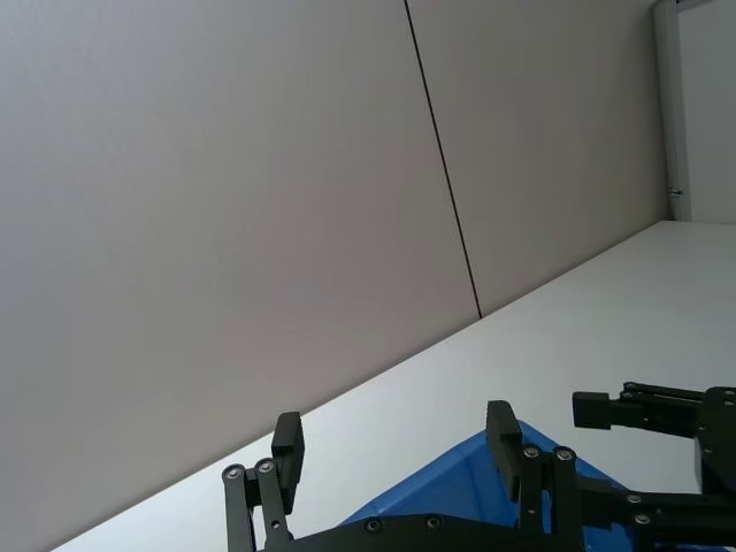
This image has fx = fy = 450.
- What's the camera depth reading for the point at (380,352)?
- Looks like 58.6 cm.
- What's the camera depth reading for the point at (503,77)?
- Looks like 61.0 cm.
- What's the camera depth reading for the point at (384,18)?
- Looks like 52.9 cm.
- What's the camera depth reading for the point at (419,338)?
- Looks like 61.3 cm.
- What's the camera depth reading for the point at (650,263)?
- Looks like 67.2 cm.
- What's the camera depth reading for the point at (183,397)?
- Looks like 47.5 cm.
